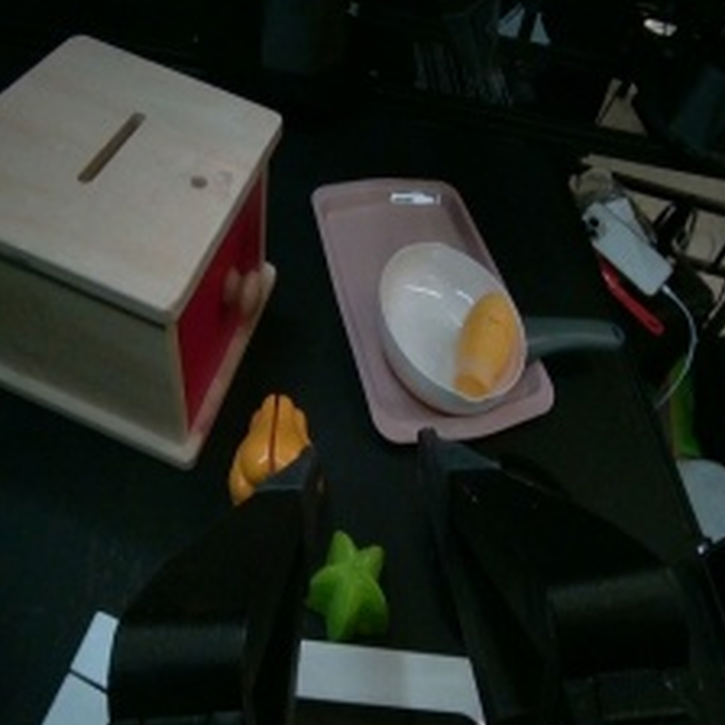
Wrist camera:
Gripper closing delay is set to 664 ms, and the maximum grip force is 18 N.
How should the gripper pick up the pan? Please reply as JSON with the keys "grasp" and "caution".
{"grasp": "close the fingers around the grey handle", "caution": "keep the pan level so the item inside does not roll out"}
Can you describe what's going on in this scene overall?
A dark tabletop holds a wooden box with a red front, a pink tray with a white-lined pan on it, and a couple of small toy-like items in orange and green. An orange-yellow object rests inside the pan. The black gripper fingers reach in from the bottom, and some clutter with a white cable is visible off to the right.
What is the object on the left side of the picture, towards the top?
A wooden box with a slot on top
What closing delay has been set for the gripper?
The gripper closing delay is set to 664 ms.
Based on this photo, what's the distance between the point near (x=267, y=451) and the point at (x=538, y=454)?
0.195 m
